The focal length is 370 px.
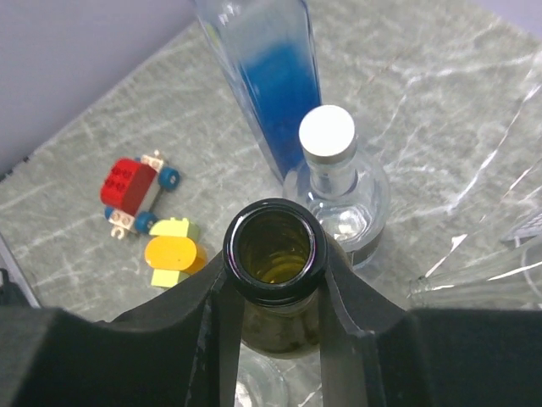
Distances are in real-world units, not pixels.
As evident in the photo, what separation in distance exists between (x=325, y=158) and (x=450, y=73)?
1.194 feet

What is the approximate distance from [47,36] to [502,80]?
23.68 inches

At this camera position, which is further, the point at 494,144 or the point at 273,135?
the point at 494,144

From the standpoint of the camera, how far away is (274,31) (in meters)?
0.227

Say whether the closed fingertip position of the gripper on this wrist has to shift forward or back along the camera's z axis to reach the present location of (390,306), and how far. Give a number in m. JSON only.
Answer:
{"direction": "back", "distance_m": 0.071}

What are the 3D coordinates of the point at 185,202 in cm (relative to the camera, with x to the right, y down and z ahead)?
(-11.1, -0.2, 48.8)

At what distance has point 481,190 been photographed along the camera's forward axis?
1.348 ft

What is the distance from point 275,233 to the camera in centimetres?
11.7

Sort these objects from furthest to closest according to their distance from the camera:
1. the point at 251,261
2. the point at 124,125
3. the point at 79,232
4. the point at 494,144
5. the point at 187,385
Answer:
the point at 124,125, the point at 79,232, the point at 494,144, the point at 251,261, the point at 187,385

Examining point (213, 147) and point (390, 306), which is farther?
point (213, 147)

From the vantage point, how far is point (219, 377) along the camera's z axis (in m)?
0.085

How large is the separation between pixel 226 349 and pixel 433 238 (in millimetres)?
368

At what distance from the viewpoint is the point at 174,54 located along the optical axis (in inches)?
22.84

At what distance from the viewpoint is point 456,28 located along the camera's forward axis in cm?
49.0

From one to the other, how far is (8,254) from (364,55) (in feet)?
1.830

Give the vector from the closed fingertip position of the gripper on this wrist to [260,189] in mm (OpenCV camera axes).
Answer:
(-18, -36, 322)

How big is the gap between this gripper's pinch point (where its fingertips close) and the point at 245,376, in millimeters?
304

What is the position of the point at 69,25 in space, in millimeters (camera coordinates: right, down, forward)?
(-273, -241, 512)

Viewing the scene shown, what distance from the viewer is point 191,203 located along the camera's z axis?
0.486 meters

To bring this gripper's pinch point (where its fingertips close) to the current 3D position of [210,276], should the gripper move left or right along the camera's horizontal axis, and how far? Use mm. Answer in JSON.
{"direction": "left", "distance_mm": 21}

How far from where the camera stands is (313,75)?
0.918 ft

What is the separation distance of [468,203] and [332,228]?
8.37 inches

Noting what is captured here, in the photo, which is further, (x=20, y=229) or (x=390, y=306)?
(x=20, y=229)

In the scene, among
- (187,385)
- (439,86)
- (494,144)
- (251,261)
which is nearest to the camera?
(187,385)

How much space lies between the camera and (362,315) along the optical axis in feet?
0.240

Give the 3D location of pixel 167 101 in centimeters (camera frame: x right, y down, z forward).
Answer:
(-15.2, -15.0, 55.1)

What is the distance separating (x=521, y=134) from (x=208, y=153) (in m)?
0.396
